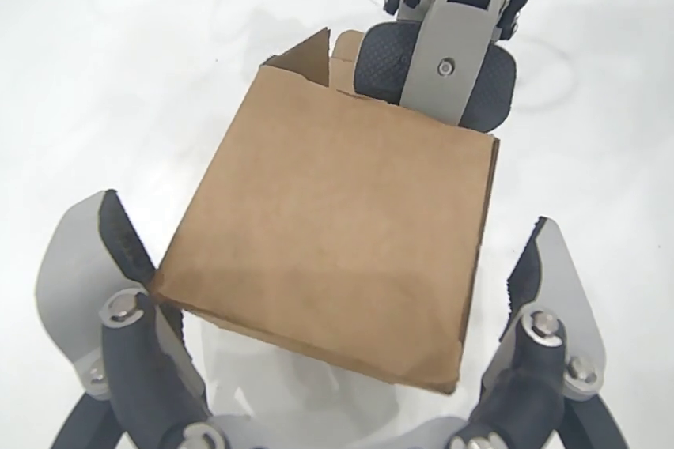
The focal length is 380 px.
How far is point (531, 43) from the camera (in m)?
0.25
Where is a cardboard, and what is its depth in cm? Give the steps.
Pixel: (331, 228)
Edges: (215, 155), (480, 243)
Apparent span = √((480 - 215)² + (243 - 155)²) = 279 px
Physical span ≈ 8.0 cm
Distance = focal length × physical span / apparent span = 380 × 8.0 / 279 = 10.9 cm
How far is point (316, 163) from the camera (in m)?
0.11
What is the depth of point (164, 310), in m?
0.09
